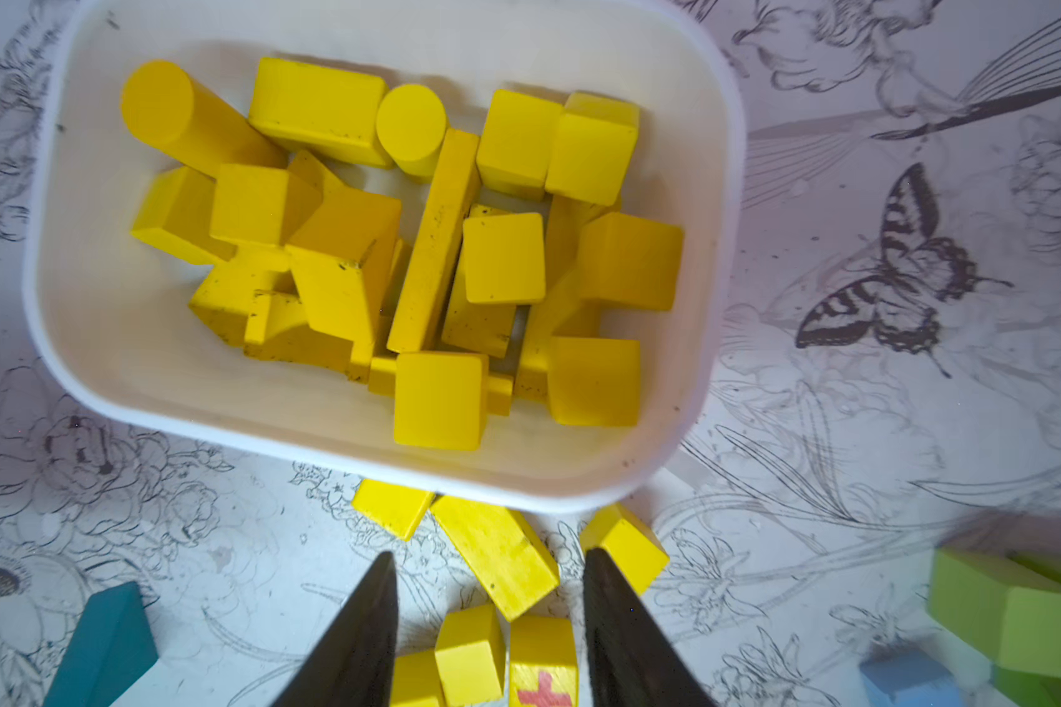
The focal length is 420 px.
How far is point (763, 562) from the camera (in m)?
0.195
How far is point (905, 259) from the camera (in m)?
0.190
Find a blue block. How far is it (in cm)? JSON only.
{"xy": [110, 654], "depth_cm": 20.2}
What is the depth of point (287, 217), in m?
0.168
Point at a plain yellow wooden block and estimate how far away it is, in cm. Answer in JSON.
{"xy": [510, 560], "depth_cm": 19.0}
